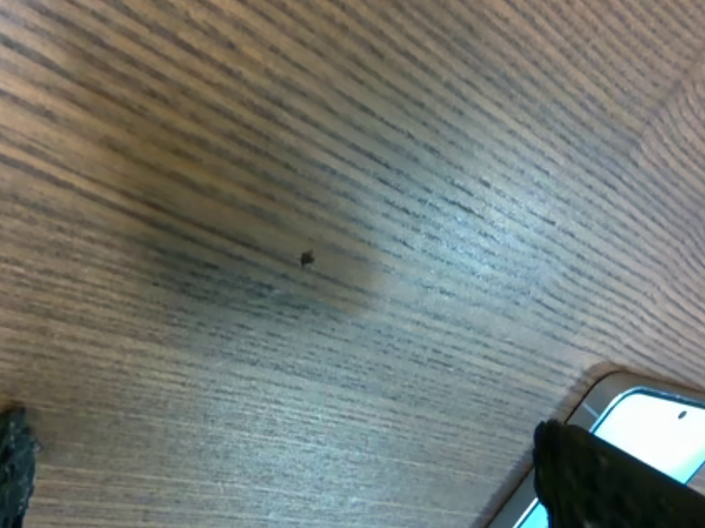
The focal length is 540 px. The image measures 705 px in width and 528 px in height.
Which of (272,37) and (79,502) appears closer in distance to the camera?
(272,37)

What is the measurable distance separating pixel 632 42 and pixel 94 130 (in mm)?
101

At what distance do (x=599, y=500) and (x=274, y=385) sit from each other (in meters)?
0.061

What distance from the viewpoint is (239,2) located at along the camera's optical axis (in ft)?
0.249

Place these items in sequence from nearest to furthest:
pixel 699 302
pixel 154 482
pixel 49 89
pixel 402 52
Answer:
pixel 49 89, pixel 402 52, pixel 154 482, pixel 699 302

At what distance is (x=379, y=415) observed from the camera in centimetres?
13.1

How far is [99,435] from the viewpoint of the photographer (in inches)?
3.93

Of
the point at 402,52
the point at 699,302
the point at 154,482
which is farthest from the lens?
the point at 699,302

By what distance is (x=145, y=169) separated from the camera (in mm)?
81

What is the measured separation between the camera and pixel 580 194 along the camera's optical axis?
4.88 inches

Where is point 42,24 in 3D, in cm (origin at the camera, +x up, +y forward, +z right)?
(3.2, 6.7, -4.1)

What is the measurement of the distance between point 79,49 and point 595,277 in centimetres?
12.4

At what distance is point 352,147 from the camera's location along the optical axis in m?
0.095

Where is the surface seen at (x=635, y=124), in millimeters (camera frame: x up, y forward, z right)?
(30, 121, 60)

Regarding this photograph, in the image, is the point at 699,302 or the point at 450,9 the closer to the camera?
the point at 450,9

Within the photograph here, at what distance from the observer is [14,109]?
0.069 meters

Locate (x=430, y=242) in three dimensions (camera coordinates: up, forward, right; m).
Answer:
(0.004, 0.112, 0.015)

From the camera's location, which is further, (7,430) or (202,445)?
(202,445)

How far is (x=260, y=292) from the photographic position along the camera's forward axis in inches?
3.95

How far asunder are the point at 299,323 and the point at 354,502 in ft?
0.204

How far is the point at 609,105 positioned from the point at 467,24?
0.133 feet

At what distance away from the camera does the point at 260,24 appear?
79mm

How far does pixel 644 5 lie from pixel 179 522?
144 mm
